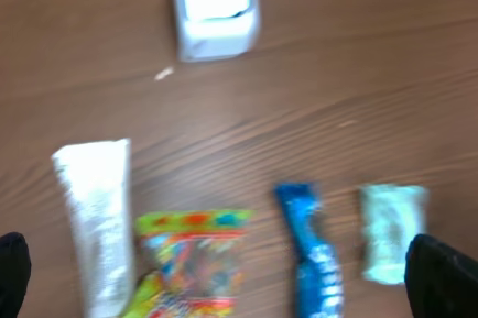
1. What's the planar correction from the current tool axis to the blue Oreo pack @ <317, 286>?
11.7 centimeters to the right, 26.1 centimeters down.
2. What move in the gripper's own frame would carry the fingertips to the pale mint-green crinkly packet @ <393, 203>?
22.6 centimeters to the right, 20.8 centimeters down, 28.8 centimeters forward.
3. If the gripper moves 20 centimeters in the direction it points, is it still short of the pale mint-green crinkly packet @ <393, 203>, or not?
Yes.
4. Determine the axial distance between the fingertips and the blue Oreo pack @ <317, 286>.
20.8 centimeters.
